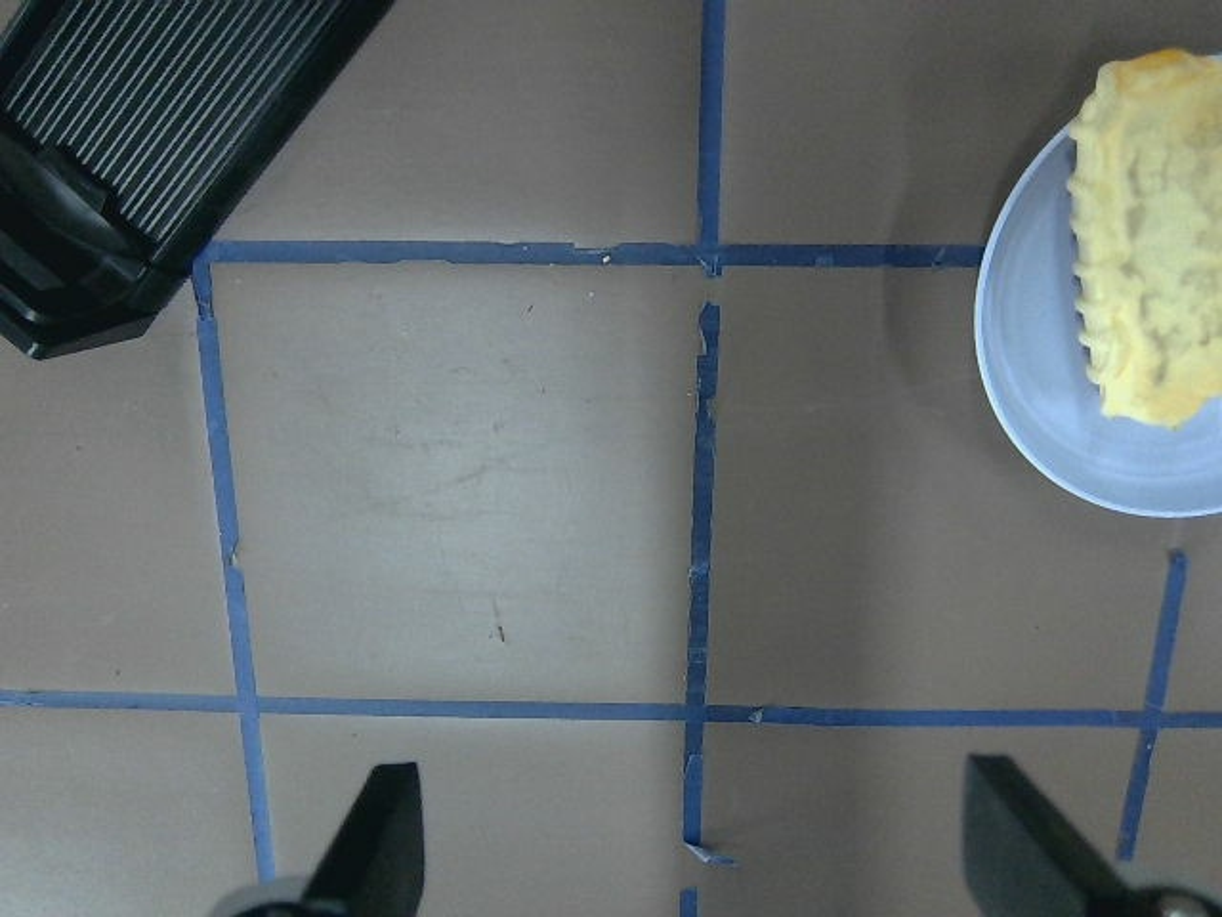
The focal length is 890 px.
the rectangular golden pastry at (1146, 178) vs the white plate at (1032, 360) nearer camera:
rectangular golden pastry
